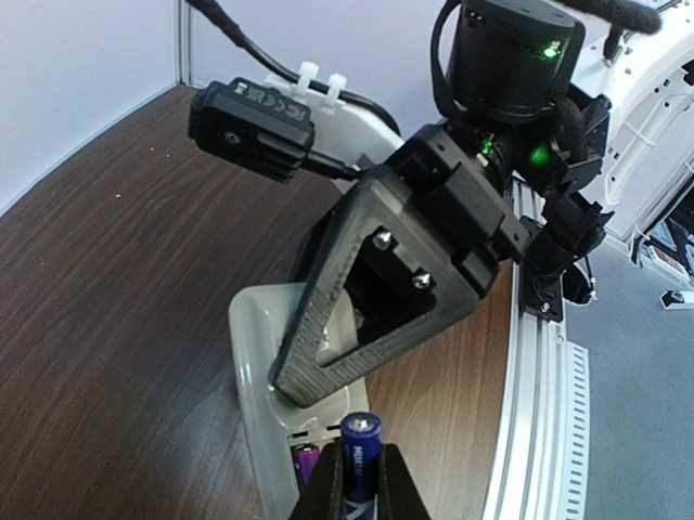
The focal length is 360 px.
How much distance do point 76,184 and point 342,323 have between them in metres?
0.509

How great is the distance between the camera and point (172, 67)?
644mm

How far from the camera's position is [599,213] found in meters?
0.361

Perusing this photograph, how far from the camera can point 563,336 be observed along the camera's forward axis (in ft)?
1.404

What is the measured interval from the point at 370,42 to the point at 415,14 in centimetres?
9.6

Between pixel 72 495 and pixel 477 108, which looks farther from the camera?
pixel 72 495

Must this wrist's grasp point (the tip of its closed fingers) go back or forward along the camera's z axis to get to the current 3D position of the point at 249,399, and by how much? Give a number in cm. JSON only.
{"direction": "forward", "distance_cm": 2.8}

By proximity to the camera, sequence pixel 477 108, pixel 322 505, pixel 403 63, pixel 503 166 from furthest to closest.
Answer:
pixel 403 63
pixel 503 166
pixel 477 108
pixel 322 505

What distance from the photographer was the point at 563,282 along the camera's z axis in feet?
1.636

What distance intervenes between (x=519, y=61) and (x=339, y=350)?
5.70 inches

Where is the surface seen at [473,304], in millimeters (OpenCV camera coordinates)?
(45, 13, 137)

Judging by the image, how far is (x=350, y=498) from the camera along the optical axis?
8.7 centimetres

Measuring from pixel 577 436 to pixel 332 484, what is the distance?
40.1 cm

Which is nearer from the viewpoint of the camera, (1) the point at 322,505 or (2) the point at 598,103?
(1) the point at 322,505

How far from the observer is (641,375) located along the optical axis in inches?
16.25

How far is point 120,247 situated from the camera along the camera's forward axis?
37.0cm

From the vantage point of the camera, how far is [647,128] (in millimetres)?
282

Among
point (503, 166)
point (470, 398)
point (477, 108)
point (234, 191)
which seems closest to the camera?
point (477, 108)

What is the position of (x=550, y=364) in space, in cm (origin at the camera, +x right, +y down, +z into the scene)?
(23.8, 11.5, 39.5)

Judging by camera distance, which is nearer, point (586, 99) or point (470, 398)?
point (586, 99)

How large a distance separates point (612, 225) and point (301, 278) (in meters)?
0.717

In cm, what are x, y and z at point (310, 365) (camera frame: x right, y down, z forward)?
(-1.5, 3.2, 12.0)

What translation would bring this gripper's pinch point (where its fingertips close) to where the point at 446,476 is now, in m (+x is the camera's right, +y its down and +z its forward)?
(0.082, 0.137, 0.203)

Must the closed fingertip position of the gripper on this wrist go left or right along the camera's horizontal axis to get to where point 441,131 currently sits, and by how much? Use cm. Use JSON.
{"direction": "right", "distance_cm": 3.1}

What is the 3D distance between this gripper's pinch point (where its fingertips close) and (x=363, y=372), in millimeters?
37

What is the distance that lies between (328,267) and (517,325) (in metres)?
0.375

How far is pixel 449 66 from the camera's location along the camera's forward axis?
0.536ft
